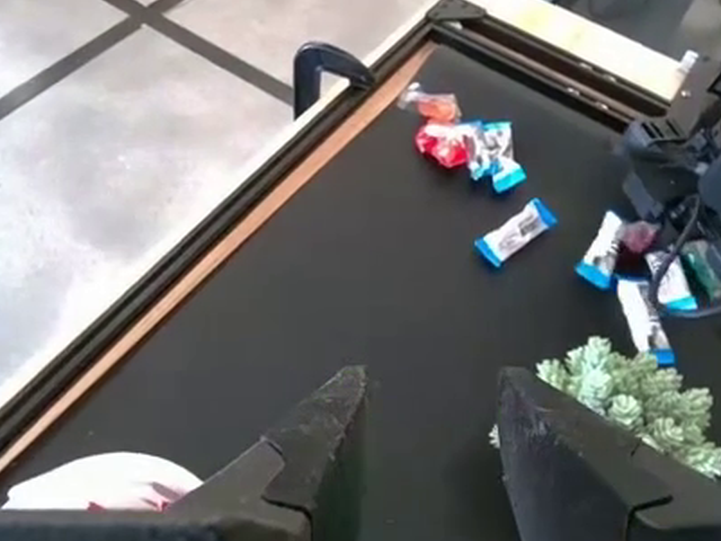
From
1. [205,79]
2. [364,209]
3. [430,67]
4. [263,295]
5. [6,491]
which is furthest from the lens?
[205,79]

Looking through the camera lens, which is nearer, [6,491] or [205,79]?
[6,491]

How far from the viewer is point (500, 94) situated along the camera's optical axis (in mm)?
701

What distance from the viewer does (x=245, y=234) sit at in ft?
1.878

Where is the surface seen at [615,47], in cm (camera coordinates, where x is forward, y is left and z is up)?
(76.8, -34.0, 29.6)

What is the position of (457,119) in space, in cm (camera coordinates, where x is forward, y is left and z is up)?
(66.7, -11.1, 17.2)

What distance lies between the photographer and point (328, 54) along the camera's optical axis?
67.0 cm

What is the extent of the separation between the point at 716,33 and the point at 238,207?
2.213 meters

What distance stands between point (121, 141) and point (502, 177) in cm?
151.2

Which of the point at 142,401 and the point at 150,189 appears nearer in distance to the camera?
the point at 142,401

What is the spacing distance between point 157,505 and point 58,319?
1273mm

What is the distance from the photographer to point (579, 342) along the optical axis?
52.9 cm

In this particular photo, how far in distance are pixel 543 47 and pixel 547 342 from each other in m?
0.416

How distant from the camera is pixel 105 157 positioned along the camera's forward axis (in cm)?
177.1

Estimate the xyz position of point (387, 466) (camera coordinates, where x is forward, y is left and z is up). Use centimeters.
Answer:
(46.1, -2.2, -15.8)

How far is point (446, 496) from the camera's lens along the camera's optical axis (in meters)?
0.449

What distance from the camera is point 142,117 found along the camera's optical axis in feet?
6.131

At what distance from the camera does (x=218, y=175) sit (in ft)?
5.749

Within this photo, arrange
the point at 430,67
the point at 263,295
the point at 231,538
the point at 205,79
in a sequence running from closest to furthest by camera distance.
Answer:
the point at 231,538
the point at 263,295
the point at 430,67
the point at 205,79

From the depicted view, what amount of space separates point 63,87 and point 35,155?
300mm

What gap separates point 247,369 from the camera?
0.500 m

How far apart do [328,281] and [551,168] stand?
288mm

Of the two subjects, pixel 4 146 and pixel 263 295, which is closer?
pixel 263 295
